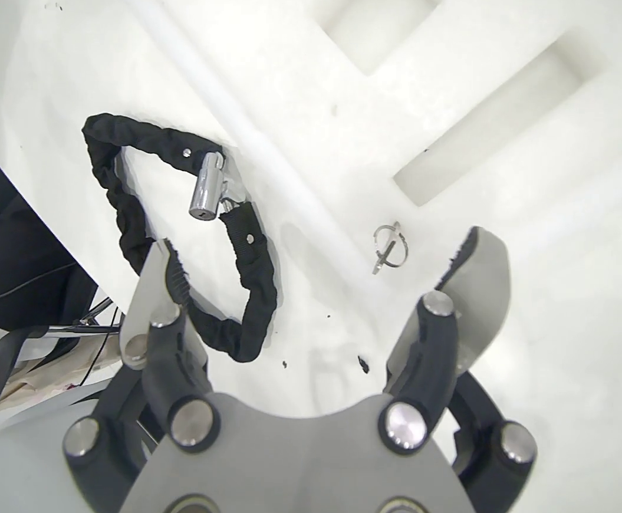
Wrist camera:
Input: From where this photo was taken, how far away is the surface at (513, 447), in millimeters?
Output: It's 70 mm away.
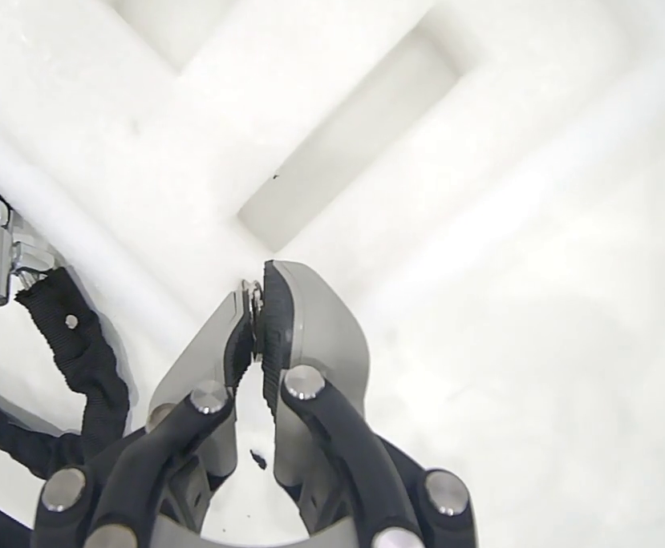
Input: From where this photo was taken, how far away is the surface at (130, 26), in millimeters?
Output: It's 134 mm away.
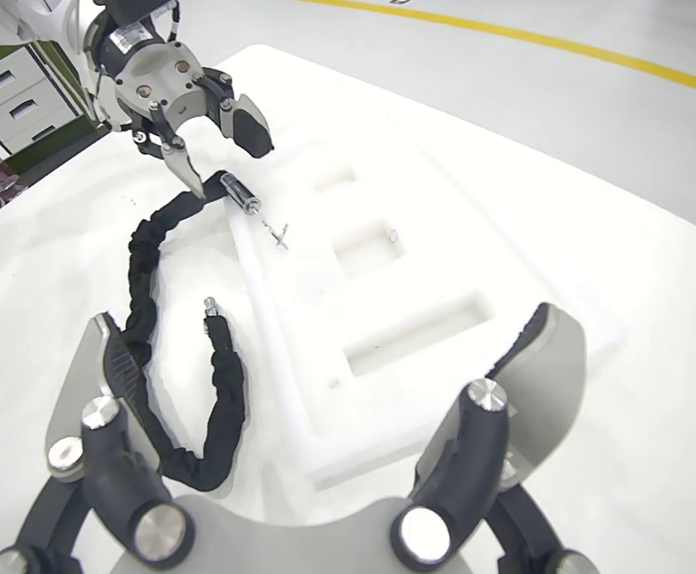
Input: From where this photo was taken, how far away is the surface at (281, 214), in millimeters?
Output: It's 328 mm away.
